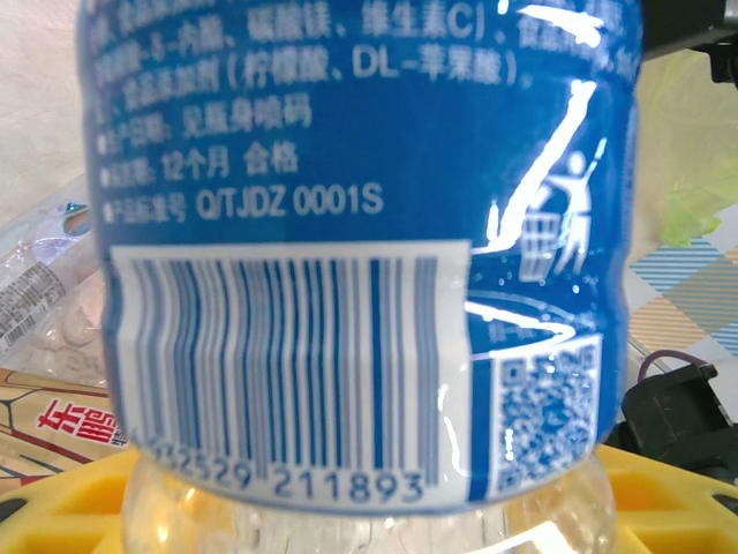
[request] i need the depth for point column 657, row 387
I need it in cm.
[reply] Roughly 35.1 centimeters from the viewpoint.
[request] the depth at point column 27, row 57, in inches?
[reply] Around 15.8 inches.
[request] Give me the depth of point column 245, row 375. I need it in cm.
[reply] The depth is 5.3 centimeters.
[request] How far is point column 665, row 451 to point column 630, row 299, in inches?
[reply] It comes to 14.3 inches.
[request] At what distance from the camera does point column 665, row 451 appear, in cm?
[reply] About 32.6 centimeters.
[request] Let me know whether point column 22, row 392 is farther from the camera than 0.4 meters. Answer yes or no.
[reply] No
